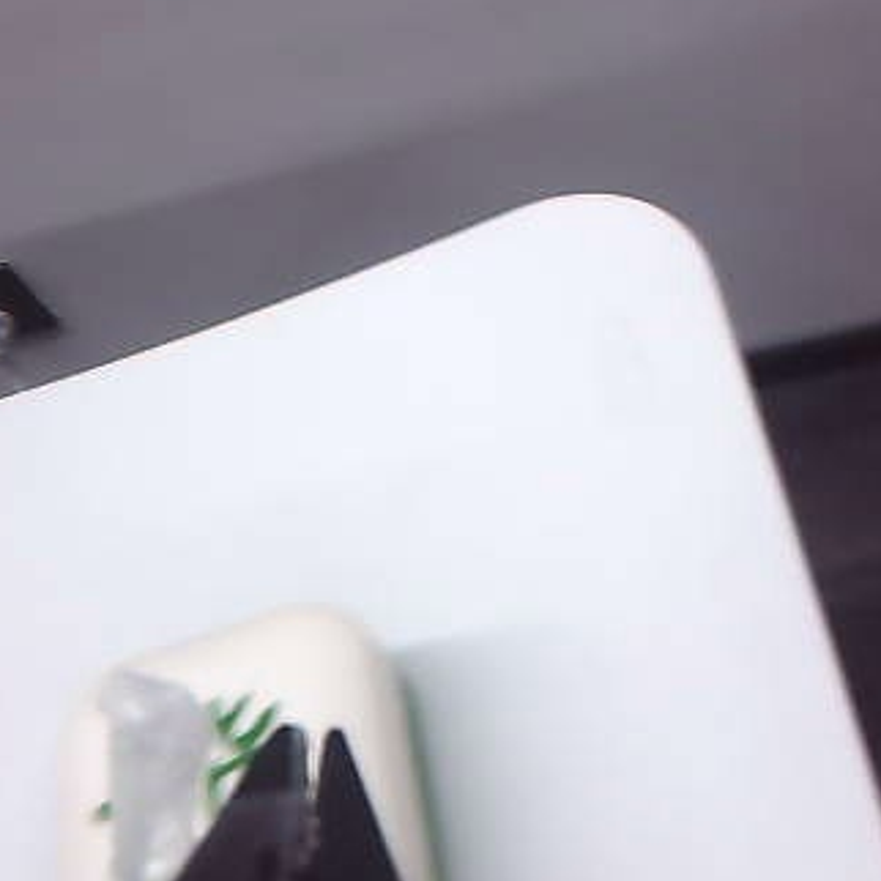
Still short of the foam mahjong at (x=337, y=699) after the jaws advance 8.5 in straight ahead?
no
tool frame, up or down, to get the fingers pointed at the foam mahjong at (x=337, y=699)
down
